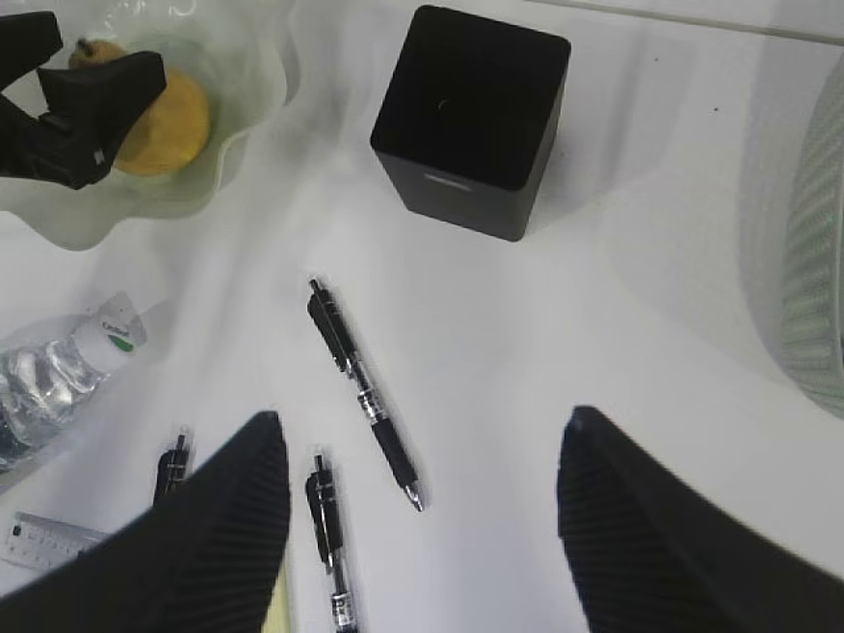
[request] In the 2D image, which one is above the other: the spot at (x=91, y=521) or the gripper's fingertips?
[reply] the gripper's fingertips
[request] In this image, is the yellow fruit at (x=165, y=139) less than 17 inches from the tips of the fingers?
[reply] yes
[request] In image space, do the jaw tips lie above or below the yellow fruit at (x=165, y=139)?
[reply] below
